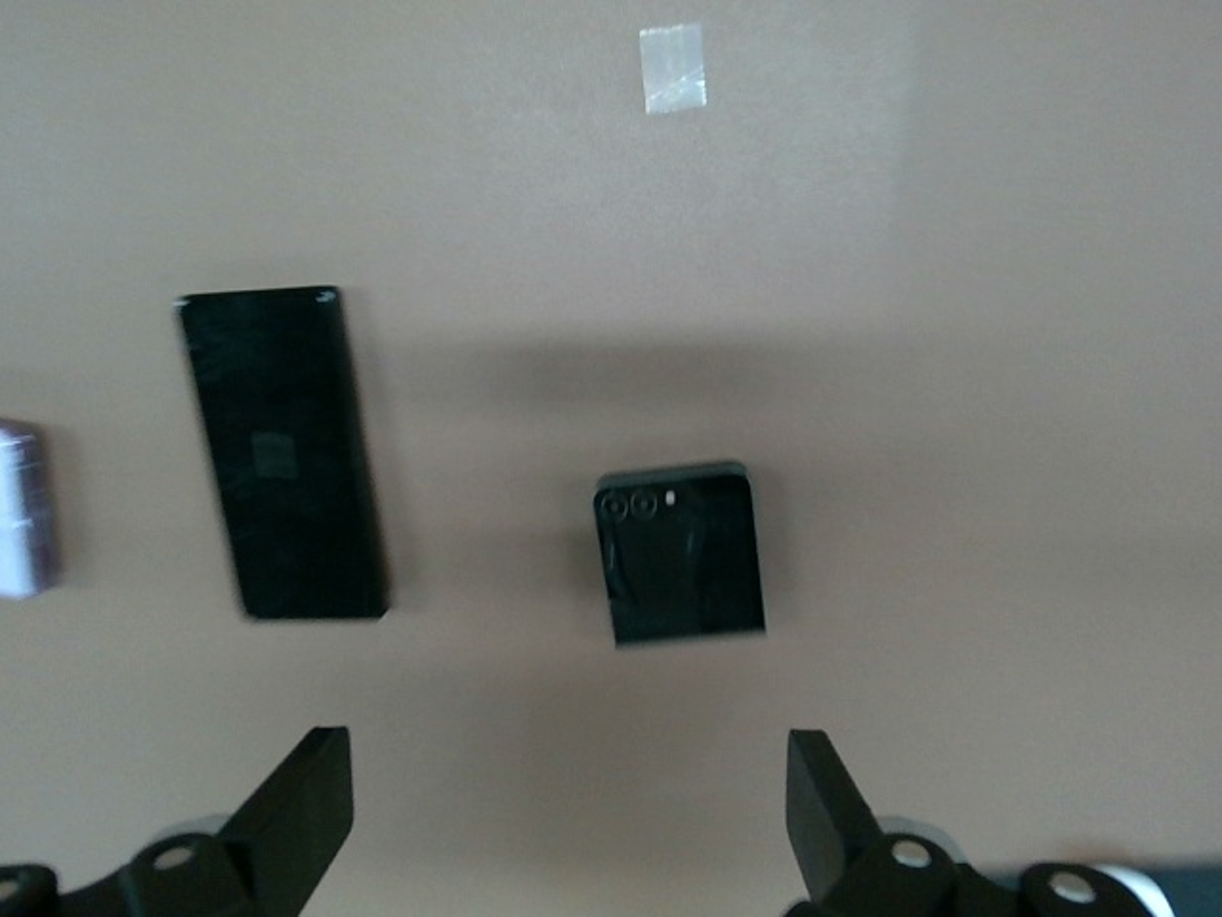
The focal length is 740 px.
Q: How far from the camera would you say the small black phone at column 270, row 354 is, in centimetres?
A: 32.3
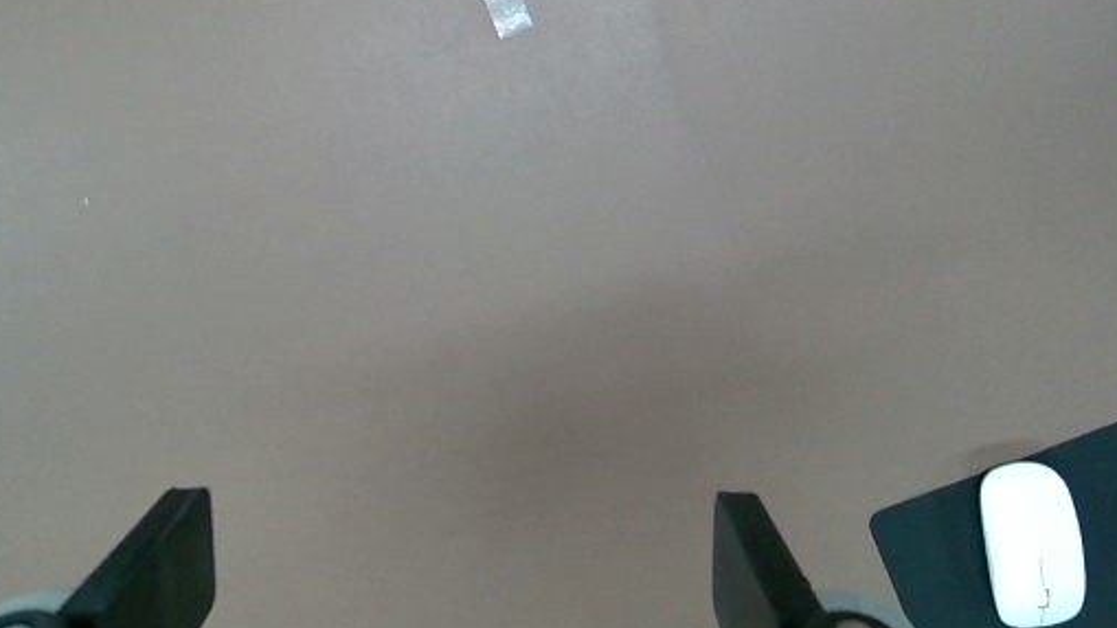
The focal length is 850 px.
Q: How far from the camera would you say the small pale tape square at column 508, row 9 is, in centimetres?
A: 57.0
